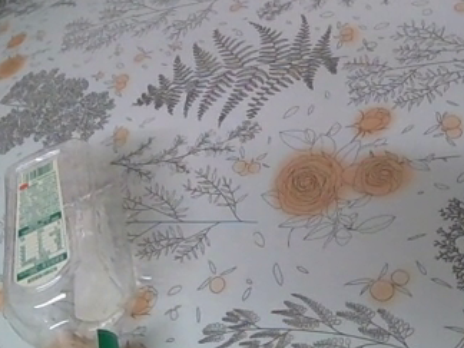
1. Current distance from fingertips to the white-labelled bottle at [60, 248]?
about 21.8 centimeters
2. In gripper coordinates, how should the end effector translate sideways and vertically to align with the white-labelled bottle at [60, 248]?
left: 9.6 centimeters; down: 11.6 centimeters
